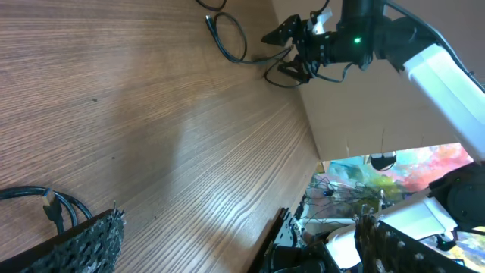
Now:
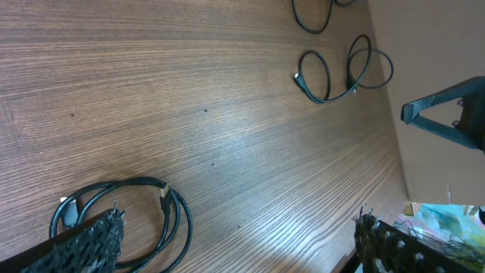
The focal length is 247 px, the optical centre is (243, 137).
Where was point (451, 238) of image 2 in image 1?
[356, 184]
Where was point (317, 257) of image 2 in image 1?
[244, 227]
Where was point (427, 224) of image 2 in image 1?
[340, 177]
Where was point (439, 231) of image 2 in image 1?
[348, 181]
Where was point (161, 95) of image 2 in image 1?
[28, 87]
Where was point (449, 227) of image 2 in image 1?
[354, 176]
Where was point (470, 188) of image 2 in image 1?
[362, 141]
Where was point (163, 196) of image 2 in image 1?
[47, 204]
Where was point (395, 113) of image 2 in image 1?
[300, 84]
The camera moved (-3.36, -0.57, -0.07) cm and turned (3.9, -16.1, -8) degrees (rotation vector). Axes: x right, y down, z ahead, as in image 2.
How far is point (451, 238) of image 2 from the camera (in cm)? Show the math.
Same point in image 1: (356, 184)
Lens distortion: small
Corrected for the turn = (356, 184) rotated by (-3.9, 16.1, 8) degrees = (447, 237)
Disparity in x = 447 - 451 = -4 px, too small to triangulate
Depth ≈ 203.4 cm
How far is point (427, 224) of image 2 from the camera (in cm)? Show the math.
Same point in image 1: (340, 177)
Lens distortion: small
Corrected for the turn = (340, 177) rotated by (-3.9, 16.1, 8) degrees = (426, 224)
Disparity in x = 426 - 427 = -1 px, too small to triangulate
Depth ≈ 214.6 cm
